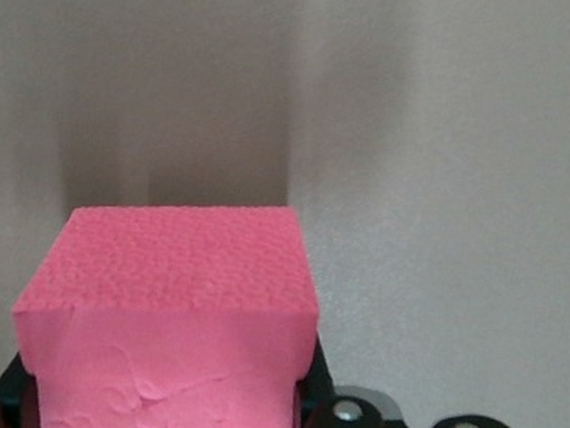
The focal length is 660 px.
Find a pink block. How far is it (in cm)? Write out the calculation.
Position in the image: (168, 317)
Edges: (27, 367), (306, 367)
Apparent size = 306 - 27 = 279 px
Real size ≈ 5.5 cm
Distance from the camera = focal length × real size / apparent size = 660 × 5.5 / 279 = 13.0 cm
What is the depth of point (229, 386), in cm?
13.1
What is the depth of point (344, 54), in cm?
18.3
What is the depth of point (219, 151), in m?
0.189
